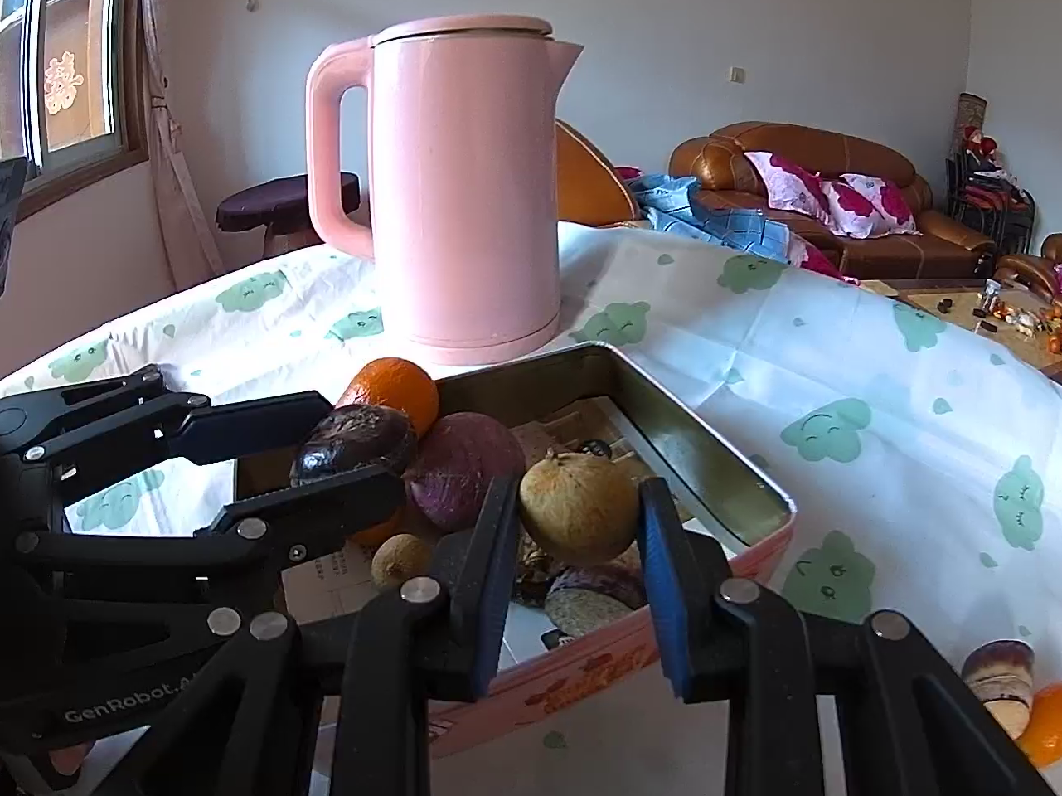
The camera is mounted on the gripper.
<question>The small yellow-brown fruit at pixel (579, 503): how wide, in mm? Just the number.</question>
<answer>26</answer>
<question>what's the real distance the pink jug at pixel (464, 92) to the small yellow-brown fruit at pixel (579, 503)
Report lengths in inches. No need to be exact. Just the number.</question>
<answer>10</answer>
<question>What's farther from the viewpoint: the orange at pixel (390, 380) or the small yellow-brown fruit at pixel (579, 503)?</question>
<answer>orange</answer>
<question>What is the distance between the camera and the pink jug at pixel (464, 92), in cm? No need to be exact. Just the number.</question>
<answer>26</answer>
